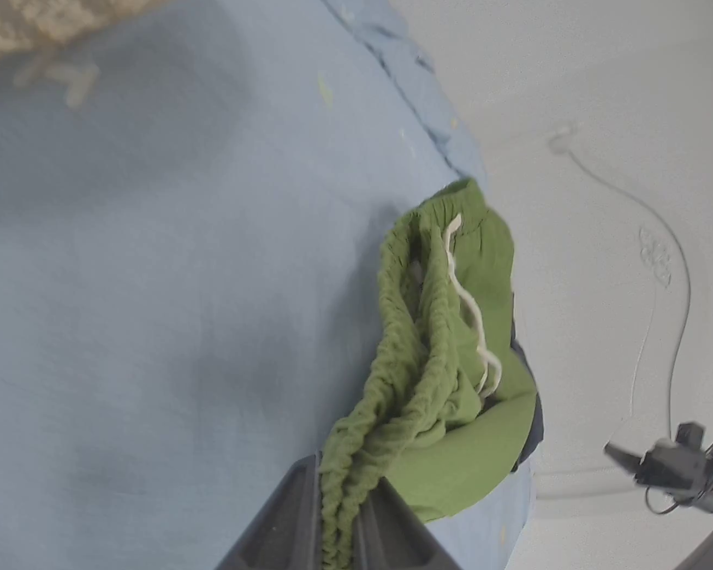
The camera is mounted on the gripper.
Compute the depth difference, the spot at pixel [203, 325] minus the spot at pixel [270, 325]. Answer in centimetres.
-2.5
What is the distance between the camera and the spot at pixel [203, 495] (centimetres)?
7.0
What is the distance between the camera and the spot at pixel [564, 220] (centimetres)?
92.9
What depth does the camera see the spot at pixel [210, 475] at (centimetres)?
7.5
